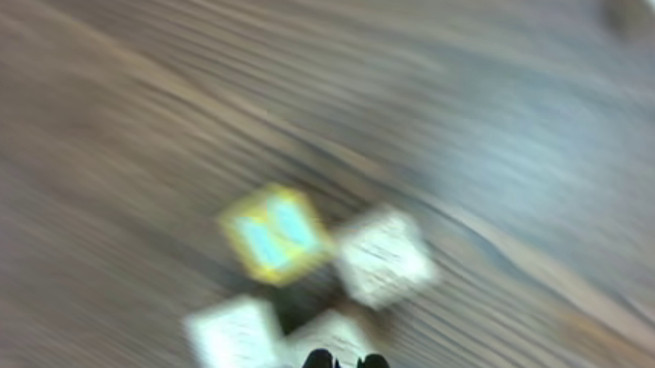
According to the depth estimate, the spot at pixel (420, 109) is 21.8 cm from the camera.
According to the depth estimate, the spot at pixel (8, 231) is 24.5 cm from the camera.
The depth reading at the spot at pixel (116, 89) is 23.8 cm.
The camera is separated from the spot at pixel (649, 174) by 20.4 cm.
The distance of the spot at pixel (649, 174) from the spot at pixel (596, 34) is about 6.5 cm.
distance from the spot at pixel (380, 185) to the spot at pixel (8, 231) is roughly 17.9 cm
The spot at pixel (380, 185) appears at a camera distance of 22.0 cm.
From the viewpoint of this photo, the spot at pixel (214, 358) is 19.9 cm away.
